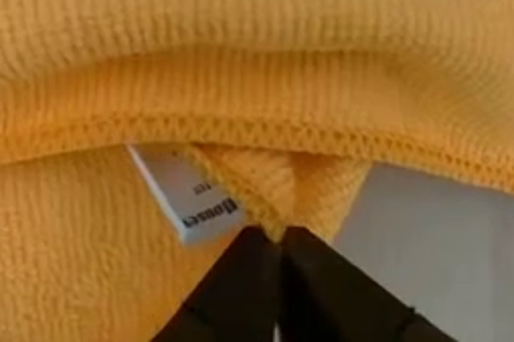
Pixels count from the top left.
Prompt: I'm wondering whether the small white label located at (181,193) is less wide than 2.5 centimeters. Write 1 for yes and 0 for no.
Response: 1

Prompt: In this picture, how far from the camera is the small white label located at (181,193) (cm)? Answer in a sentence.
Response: The range from the camera to the small white label located at (181,193) is 11.2 centimeters.

